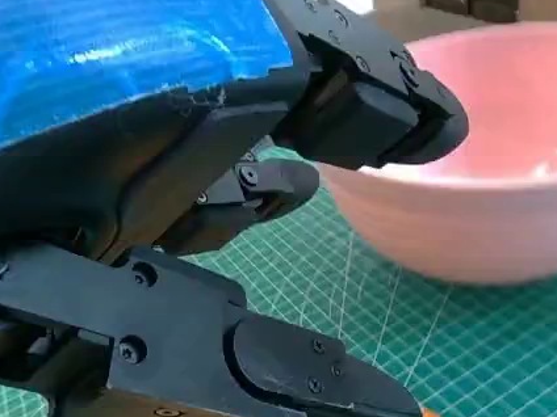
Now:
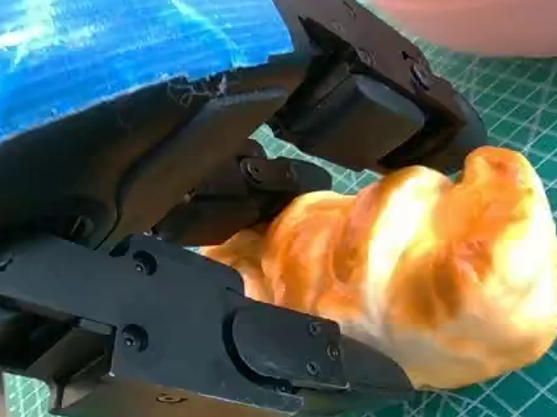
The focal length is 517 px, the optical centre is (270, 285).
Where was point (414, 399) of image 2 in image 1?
out of view
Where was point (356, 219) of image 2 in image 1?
hidden
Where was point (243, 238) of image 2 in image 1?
hidden
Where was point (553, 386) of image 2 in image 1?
out of view
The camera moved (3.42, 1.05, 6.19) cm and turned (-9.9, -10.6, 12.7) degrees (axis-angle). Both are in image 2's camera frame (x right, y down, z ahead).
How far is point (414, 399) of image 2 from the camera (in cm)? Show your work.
Same point in image 1: out of view, so can't triangulate
Depth: about 15.0 cm
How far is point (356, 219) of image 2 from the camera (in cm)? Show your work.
Same point in image 1: hidden, so can't triangulate
Depth: about 12.3 cm
